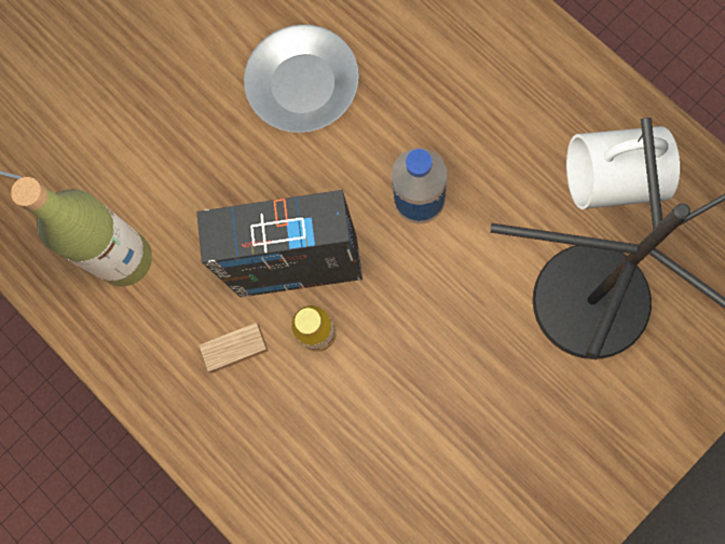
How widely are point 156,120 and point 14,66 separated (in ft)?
0.731

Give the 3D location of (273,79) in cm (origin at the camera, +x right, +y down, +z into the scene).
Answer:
(-12.1, -26.2, 123.4)

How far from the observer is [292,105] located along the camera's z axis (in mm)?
1224

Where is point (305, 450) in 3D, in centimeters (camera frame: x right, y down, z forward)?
(-7.1, 22.3, 113.2)

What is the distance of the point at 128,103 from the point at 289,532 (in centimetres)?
61.2

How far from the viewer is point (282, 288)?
3.800 ft

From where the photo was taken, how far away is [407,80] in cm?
122.5

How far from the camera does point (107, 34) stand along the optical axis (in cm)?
126.9

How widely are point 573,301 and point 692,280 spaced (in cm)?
31.1

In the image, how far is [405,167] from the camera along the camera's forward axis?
106.1 cm

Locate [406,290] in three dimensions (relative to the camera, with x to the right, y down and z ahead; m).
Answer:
(0.056, 0.024, 1.165)

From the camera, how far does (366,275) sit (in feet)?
3.847

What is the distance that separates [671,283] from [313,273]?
17.82 inches

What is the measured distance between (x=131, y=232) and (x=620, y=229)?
61.8 centimetres

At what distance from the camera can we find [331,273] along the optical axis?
111.1 cm

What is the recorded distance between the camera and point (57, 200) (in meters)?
0.948

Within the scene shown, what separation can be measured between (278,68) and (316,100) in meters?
0.071

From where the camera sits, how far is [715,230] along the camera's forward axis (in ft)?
3.785
